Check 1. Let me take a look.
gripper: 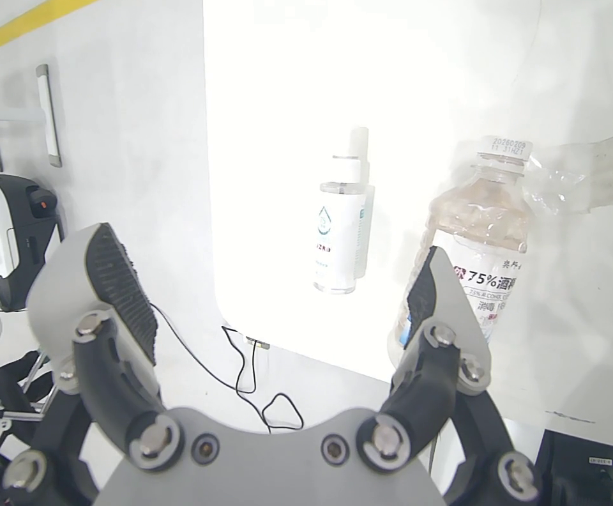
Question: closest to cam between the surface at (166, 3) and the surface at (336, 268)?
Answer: the surface at (336, 268)

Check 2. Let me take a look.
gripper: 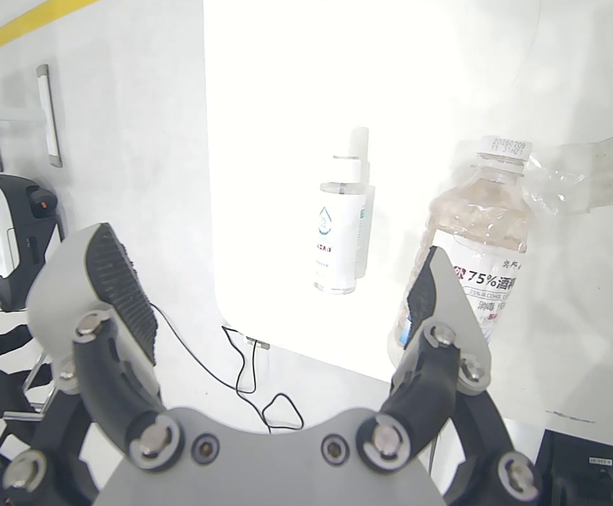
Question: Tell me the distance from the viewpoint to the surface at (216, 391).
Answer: 134.9 centimetres

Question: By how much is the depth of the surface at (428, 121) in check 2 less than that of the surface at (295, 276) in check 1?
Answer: 8.5 centimetres

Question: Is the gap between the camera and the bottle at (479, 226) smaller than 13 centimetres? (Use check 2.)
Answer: no

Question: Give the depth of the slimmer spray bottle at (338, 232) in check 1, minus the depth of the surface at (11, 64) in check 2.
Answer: -108.5 centimetres

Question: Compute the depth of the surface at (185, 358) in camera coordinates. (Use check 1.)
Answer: 137.0 centimetres

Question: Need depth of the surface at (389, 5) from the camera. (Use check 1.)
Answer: 22.4 centimetres

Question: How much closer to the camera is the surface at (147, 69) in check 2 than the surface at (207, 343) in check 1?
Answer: 24.0 centimetres

